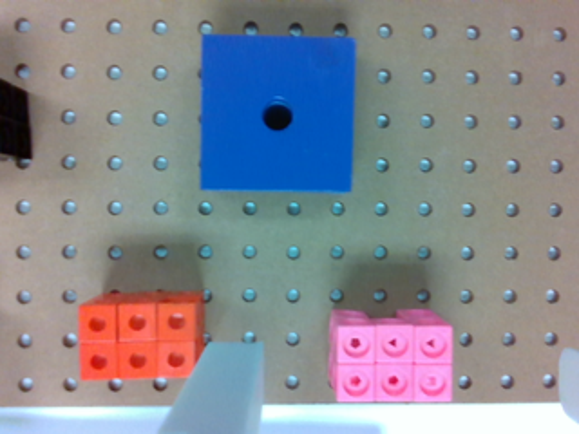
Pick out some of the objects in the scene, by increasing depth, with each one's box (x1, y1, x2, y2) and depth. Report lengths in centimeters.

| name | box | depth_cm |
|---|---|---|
| orange cube block | [118, 342, 157, 380] | 28.2 |
| orange cube block | [78, 295, 118, 342] | 28.3 |
| orange cube block | [118, 300, 157, 342] | 28.4 |
| orange cube block | [157, 293, 204, 342] | 28.4 |
| orange cube block | [80, 342, 118, 380] | 28.5 |
| orange cube block | [157, 342, 197, 378] | 28.5 |
| black block | [0, 118, 16, 156] | 28.6 |
| pink cube block | [331, 365, 375, 401] | 28.7 |
| pink cube block | [373, 318, 414, 363] | 28.7 |
| black block | [0, 80, 14, 119] | 28.7 |
| pink cube block | [414, 320, 452, 363] | 28.8 |
| pink cube block | [331, 318, 375, 363] | 28.9 |
| pink cube block | [414, 365, 452, 401] | 29.1 |
| pink cube block | [376, 363, 414, 401] | 29.3 |
| black block | [9, 87, 29, 125] | 30.0 |
| blue square block | [201, 34, 356, 192] | 30.3 |
| black block | [14, 125, 33, 159] | 30.3 |
| pink cube block | [329, 309, 367, 342] | 30.8 |
| pink cube block | [396, 309, 441, 322] | 31.0 |

